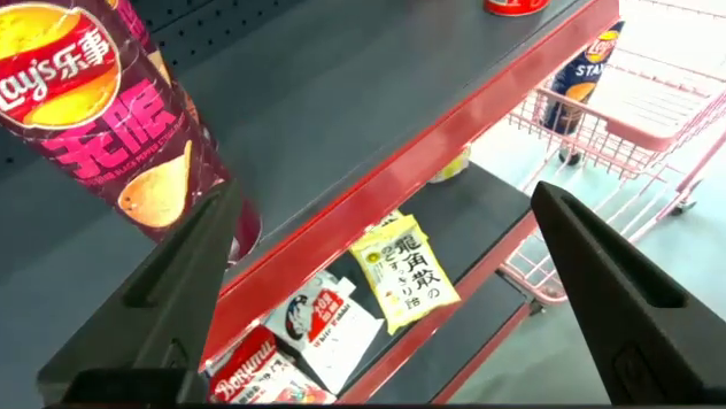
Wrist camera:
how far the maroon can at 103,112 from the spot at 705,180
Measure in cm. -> Approximately 165.0 cm.
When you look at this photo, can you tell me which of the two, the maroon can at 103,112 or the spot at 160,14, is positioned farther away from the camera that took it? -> That would be the spot at 160,14.
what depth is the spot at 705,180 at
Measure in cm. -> The camera is 124.9 cm from the spot at 705,180.
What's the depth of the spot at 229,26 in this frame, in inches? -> Close to 18.5 in.
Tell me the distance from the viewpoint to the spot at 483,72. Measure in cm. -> It's roughly 33.9 cm from the lens.
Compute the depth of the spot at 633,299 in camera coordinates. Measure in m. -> Maybe 0.081 m.
